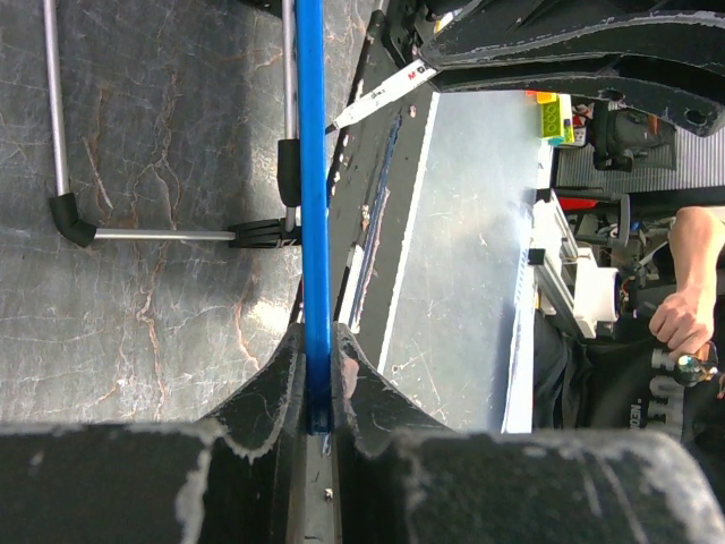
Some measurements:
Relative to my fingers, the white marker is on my right.
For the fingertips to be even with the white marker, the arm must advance 13 cm.
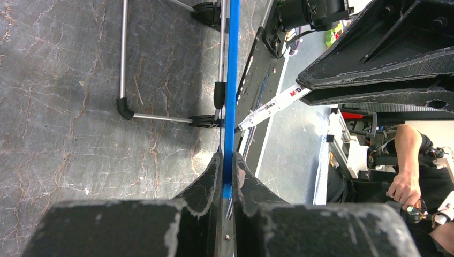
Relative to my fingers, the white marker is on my right.
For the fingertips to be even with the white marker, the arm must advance 3 cm.
